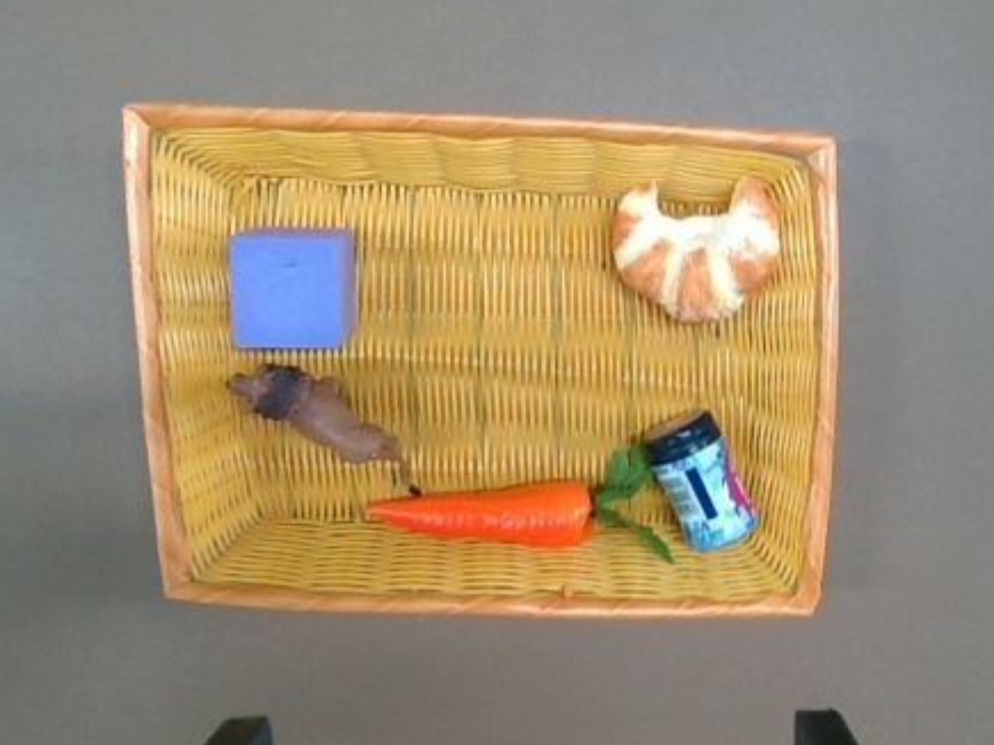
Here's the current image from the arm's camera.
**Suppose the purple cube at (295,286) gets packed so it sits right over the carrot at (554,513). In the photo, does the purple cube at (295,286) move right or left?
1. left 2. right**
2

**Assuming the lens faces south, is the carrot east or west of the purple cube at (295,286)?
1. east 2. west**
2

